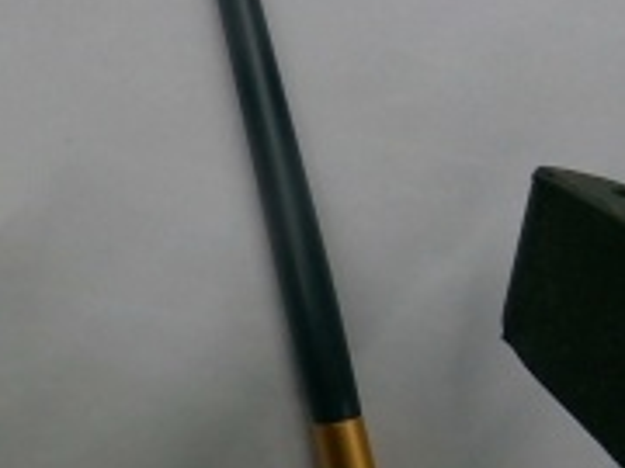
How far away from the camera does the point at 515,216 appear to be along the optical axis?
12.8cm

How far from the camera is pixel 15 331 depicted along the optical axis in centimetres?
11.2

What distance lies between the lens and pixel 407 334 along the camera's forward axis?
0.123 m

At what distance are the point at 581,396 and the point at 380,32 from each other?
2.54 inches

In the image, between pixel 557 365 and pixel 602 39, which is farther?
pixel 602 39

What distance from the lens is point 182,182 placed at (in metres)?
0.119

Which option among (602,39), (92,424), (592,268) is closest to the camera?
(592,268)

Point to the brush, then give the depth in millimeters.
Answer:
(289, 209), 119 millimeters

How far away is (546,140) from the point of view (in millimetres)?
131

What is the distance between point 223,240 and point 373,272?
24 mm

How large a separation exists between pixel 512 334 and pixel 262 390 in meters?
0.038

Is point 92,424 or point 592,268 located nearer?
point 592,268

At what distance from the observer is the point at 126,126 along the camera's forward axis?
0.387 feet

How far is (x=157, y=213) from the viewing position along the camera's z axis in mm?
118

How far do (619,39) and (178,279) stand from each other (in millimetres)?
81

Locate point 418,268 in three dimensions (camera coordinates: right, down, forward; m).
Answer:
(0.016, 0.006, 0.125)

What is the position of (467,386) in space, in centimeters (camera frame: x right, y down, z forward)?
(2.4, 2.4, 12.4)

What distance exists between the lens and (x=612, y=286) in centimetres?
8.9
